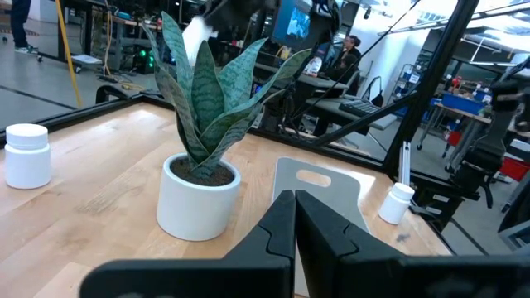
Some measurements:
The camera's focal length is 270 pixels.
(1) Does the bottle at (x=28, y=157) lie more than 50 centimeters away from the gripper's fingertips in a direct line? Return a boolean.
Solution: False
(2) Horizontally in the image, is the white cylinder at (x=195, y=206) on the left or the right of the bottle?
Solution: Right.
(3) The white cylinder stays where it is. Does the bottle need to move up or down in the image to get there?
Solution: Down.
